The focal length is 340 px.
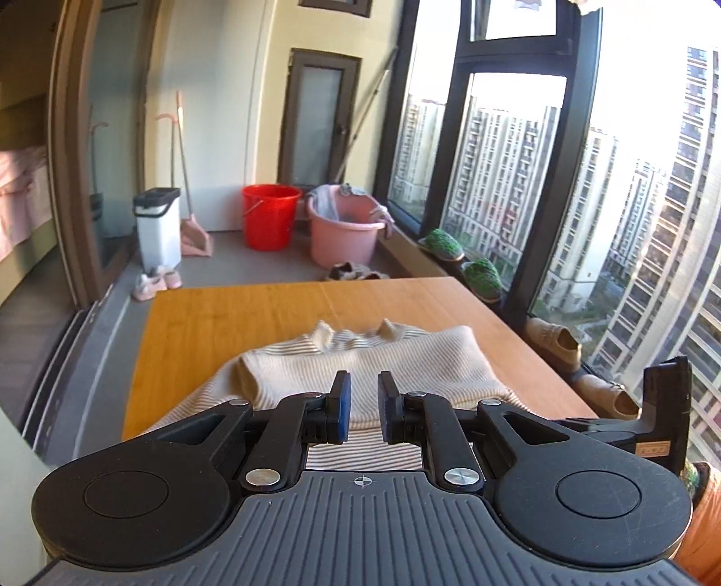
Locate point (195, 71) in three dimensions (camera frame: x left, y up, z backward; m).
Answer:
(0.930, 1.272, -1.405)

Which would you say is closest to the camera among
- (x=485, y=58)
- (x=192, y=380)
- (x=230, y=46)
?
(x=192, y=380)

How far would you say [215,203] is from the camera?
1859 mm

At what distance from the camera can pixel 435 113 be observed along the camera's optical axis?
5.117 feet

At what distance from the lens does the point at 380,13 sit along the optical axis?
1530mm

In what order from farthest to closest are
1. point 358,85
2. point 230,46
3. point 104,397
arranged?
point 358,85 > point 230,46 > point 104,397

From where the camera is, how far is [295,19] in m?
1.44

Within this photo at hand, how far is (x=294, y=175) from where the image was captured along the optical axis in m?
2.00

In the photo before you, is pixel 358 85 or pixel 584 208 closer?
pixel 584 208

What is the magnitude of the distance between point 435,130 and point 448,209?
17.94 inches

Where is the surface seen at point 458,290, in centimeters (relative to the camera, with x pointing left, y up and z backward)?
(-18.0, 1.3, -60.0)

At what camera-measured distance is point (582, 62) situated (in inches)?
25.40

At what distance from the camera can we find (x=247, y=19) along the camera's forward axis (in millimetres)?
1330

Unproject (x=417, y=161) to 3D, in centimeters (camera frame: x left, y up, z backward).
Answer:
(-33.0, 78.4, -180.3)

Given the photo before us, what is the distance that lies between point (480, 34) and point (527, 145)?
612 millimetres

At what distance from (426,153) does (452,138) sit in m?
0.30

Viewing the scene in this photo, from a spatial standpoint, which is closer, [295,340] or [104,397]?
[295,340]

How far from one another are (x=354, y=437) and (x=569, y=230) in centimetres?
97.6

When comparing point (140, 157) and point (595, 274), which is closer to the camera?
point (595, 274)

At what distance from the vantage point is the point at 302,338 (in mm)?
365

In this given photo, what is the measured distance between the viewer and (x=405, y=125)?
189.5 cm

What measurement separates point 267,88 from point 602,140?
1.73 meters

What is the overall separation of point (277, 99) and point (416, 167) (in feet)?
3.01
